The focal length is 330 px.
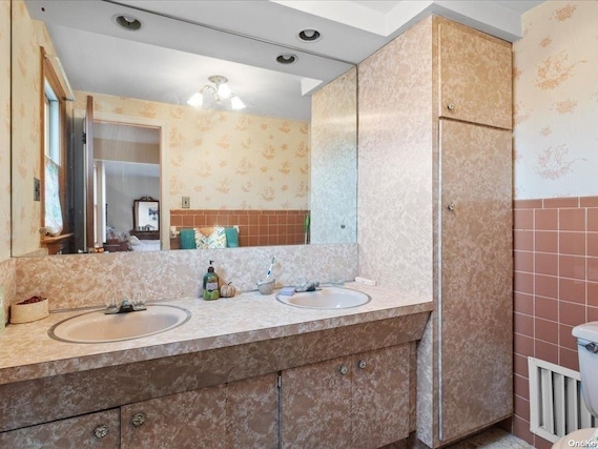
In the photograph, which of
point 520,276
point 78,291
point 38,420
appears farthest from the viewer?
point 520,276

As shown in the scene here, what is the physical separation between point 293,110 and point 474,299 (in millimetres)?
1410

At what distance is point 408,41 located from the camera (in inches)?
65.0

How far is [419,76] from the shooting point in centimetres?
160

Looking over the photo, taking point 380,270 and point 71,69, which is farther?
point 380,270

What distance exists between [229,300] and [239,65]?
1.22 metres

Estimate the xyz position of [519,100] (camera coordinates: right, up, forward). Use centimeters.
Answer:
(115, 65, 177)

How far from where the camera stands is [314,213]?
2011mm

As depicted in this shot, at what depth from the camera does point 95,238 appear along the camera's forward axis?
1484 mm

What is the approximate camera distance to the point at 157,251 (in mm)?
1565

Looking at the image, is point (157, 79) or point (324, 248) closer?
point (157, 79)

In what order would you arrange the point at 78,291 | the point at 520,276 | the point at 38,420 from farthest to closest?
the point at 520,276 > the point at 78,291 > the point at 38,420

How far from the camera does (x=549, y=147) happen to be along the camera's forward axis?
1656mm

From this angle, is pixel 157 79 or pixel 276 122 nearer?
pixel 157 79

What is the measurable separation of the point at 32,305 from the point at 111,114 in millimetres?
874

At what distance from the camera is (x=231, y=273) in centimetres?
172

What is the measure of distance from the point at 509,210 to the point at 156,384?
1.83 m

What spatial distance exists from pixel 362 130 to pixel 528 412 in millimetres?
1745

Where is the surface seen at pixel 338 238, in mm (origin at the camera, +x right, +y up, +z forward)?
(242, -84, 2046)

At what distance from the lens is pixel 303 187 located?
1.99 metres

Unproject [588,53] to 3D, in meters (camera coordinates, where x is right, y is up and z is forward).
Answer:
(1.28, 0.76, 1.51)

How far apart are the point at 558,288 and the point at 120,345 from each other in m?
1.89

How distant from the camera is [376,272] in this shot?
1884 millimetres
